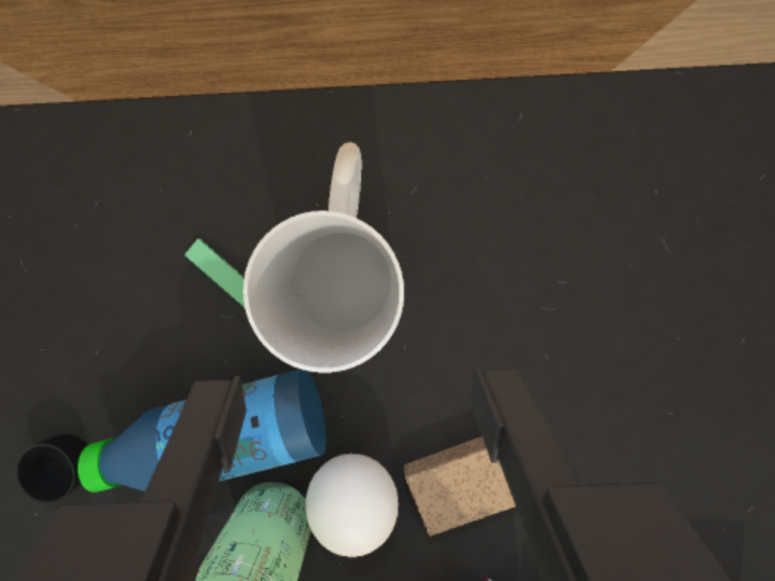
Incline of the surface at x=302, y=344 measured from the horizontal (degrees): 89 degrees
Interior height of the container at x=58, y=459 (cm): 1.9 cm
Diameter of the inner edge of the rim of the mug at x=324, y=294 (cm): 6.9 cm
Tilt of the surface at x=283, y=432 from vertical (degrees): 89 degrees
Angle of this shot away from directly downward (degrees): 4 degrees
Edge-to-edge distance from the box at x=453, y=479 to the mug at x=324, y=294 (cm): 9.6 cm
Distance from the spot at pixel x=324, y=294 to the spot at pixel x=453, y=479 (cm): 14.4 cm
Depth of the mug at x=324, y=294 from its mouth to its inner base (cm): 8.8 cm
